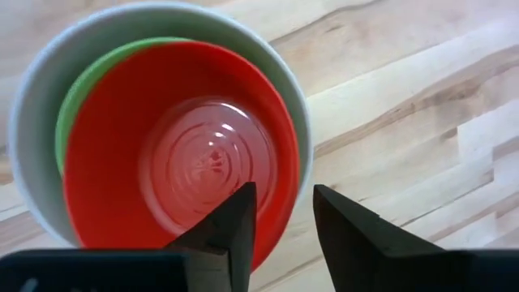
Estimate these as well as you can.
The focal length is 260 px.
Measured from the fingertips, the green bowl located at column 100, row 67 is 11 cm away.
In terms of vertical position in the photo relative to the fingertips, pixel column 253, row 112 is further up.
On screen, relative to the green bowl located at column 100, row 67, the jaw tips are lower.
